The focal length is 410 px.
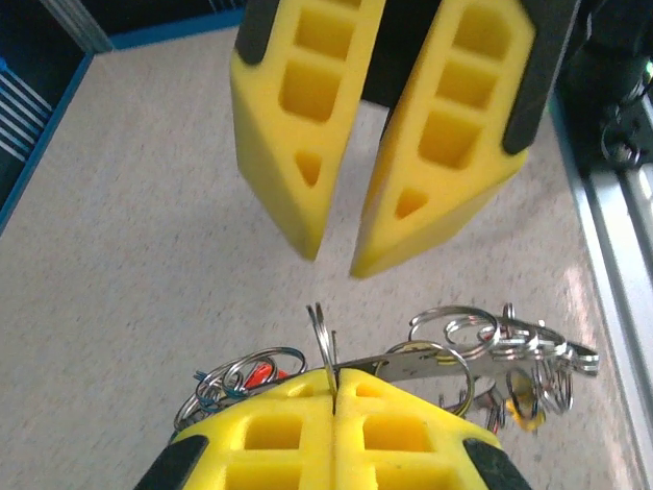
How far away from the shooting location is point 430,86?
7.8cm

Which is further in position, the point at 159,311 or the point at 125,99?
the point at 125,99

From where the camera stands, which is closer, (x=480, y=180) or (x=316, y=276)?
(x=480, y=180)

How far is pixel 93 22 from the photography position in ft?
2.41

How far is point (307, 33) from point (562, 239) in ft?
1.16

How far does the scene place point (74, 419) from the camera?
0.39 m

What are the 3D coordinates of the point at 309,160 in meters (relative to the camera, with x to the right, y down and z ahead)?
(-0.003, -0.016, 0.077)

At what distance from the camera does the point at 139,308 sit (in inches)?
17.21

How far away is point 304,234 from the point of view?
7.7 centimetres

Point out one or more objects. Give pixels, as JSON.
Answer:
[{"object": "keys", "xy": [412, 363]}, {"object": "keyring", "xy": [325, 334]}]

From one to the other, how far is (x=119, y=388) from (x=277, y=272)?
192 millimetres

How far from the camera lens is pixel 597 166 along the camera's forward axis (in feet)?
1.25

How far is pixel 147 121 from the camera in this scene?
0.59 meters

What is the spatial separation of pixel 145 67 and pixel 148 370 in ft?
1.68

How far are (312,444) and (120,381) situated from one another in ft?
1.34

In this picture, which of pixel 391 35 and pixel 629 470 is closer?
pixel 391 35

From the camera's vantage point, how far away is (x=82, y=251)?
499mm

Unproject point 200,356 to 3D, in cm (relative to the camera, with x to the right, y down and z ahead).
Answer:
(-12.2, 10.8, 39.3)
